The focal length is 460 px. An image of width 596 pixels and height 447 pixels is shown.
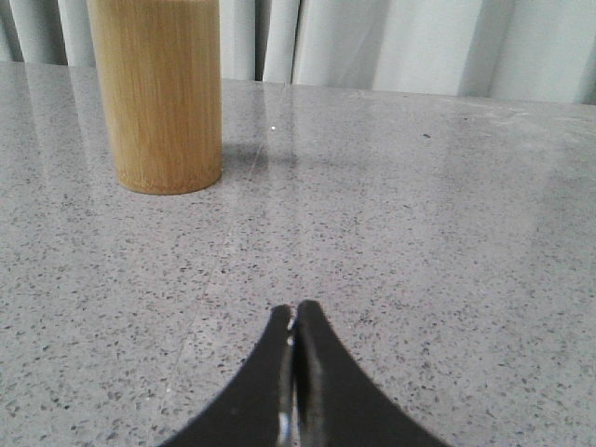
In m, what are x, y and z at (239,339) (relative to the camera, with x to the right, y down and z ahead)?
(-0.025, 0.058, 0.210)

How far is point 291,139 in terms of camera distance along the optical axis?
1.487 ft

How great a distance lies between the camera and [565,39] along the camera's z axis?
62.5cm

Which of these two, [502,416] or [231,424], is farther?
[502,416]

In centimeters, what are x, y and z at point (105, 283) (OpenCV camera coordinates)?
(-9.8, 3.7, 23.8)

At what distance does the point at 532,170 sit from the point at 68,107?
467 mm

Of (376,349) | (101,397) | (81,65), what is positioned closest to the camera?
(101,397)

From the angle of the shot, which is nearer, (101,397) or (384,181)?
(101,397)

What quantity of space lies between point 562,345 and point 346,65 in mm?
523

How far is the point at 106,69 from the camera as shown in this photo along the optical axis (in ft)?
0.955

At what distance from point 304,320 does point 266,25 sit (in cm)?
61.0

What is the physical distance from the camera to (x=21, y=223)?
0.936 ft

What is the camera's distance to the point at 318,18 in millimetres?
612

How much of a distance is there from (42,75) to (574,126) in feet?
2.189

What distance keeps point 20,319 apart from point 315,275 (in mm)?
145

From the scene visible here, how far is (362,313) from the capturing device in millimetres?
230

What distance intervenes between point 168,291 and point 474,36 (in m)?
0.561

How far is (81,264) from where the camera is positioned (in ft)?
0.827

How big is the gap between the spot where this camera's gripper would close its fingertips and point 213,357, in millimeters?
96

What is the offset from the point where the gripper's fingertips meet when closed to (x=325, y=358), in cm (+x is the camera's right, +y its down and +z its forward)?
(0.3, -0.5, -3.1)

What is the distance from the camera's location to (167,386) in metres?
0.185

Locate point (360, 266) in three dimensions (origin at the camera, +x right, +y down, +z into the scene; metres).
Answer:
(0.038, 0.031, 0.265)

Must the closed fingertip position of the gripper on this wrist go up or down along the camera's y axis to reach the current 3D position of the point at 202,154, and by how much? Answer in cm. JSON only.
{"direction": "up", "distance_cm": 7.4}

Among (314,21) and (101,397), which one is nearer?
(101,397)

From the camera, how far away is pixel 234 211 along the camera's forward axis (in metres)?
0.313

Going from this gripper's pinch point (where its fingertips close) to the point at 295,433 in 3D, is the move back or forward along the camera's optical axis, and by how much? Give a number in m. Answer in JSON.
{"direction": "back", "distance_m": 0.027}

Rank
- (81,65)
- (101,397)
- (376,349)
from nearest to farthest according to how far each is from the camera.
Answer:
1. (101,397)
2. (376,349)
3. (81,65)
